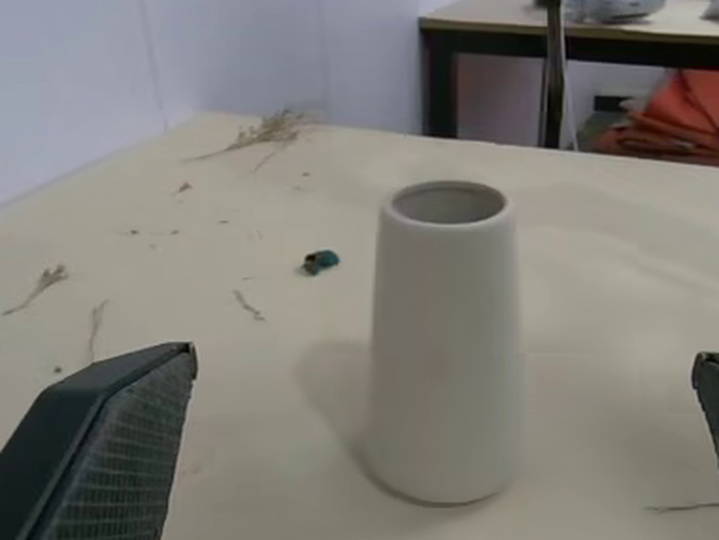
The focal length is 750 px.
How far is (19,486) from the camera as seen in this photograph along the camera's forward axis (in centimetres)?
6.6

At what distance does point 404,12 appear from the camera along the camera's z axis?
1217 millimetres

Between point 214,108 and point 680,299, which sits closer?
point 680,299

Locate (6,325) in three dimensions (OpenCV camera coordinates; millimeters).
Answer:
(-230, 37, 495)

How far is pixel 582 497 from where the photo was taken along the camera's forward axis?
12.39 inches

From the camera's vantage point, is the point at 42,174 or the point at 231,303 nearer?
the point at 231,303

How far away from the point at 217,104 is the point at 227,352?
53.0 centimetres

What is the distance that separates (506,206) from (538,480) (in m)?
0.128

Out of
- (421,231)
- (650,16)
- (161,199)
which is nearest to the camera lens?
(421,231)

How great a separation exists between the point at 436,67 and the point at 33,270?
916 millimetres

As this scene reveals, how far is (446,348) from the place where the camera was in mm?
291

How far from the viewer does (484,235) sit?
0.912 feet

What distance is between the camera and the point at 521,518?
0.308 meters

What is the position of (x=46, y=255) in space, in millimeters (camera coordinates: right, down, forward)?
(-242, -10, 589)

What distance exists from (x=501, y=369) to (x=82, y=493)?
25.0cm

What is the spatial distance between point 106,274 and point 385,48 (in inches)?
29.93

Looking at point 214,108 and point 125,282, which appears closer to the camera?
point 125,282

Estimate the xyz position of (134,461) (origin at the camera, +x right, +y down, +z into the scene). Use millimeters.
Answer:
(-24, 21, 81)

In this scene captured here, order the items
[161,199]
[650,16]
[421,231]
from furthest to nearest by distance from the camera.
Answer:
[650,16]
[161,199]
[421,231]

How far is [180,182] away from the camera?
2.395 feet

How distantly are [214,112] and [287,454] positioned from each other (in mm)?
629

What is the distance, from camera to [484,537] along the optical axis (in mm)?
300

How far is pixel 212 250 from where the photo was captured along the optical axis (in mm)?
583
